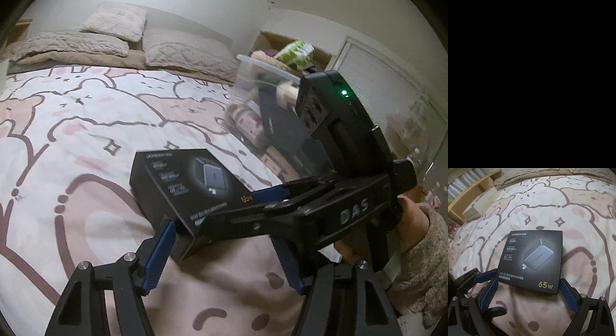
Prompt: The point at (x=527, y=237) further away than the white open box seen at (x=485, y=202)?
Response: Nope

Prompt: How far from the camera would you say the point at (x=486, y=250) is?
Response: 240 mm

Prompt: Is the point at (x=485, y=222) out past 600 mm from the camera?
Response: Nope

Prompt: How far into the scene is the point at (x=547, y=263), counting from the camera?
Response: 113 mm

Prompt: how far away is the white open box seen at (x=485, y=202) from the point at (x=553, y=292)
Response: 692 mm

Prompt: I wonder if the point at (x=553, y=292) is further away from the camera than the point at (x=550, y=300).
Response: Nope

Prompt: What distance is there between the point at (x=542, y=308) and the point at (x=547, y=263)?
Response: 80 mm

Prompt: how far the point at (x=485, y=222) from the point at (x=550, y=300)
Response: 471 mm

